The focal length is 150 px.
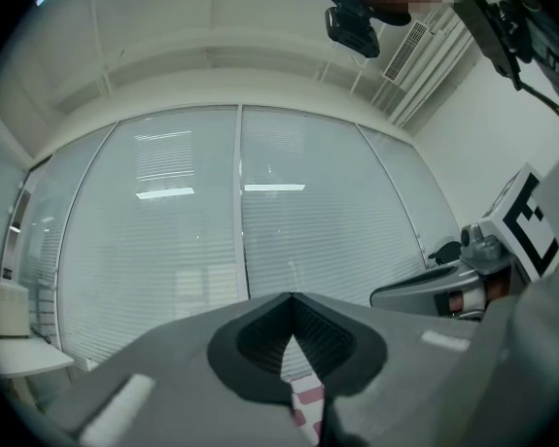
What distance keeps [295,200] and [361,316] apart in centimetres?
60.8

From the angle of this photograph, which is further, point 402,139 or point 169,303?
point 402,139

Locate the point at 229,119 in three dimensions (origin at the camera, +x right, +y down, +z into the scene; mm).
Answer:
(-328, -670, 802)

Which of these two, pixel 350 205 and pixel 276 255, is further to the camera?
pixel 350 205

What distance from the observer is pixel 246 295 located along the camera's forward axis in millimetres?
469

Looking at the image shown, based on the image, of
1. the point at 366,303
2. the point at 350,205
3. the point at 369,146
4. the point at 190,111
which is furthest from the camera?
the point at 369,146

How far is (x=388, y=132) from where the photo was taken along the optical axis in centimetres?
121.7

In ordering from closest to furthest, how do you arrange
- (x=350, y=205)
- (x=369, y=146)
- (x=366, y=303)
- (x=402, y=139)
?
(x=366, y=303), (x=350, y=205), (x=369, y=146), (x=402, y=139)

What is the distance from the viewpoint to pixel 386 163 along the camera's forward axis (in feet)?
3.041

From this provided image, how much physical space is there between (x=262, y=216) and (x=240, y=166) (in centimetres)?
28.1

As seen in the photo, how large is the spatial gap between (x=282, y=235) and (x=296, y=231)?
0.197 ft

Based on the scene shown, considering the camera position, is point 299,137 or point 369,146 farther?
point 369,146

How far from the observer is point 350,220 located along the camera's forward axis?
665mm

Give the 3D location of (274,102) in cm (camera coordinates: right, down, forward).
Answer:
(-5.2, -95.6, 95.7)

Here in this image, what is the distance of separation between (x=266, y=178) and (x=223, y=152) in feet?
0.908

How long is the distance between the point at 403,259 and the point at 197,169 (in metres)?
1.154

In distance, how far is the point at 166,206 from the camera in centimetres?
53.0

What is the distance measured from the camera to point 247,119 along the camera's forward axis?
2.727 feet

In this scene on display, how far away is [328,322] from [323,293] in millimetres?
518

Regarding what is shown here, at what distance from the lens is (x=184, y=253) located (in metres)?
0.483

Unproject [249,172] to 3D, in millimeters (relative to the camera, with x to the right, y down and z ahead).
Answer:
(-145, -242, 668)

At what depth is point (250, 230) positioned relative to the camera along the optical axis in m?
0.566

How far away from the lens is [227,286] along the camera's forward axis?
472 millimetres
